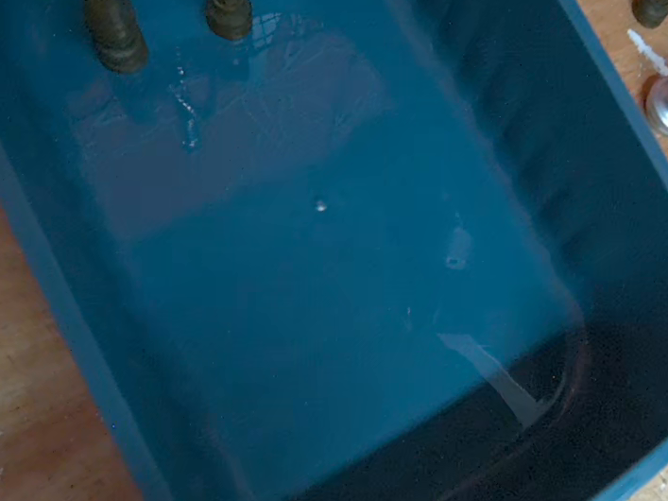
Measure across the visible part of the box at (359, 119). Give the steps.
Actual size ≈ 16.3 cm
Opposite edges: (35, 280), (581, 10)
Size in pixels = sqrt((581 - 35)^2 + (280 - 10)^2) = 609 px
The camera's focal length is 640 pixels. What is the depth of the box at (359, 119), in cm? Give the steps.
Distance = focal length * actual size / size in pixels = 640 * 16.3 / 609 = 17.1 cm
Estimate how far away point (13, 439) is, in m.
0.190
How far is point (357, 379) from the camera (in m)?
0.214
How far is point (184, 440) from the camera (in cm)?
19.2
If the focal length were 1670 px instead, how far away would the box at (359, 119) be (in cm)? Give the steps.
Distance = focal length * actual size / size in pixels = 1670 * 16.3 / 609 = 44.7 cm
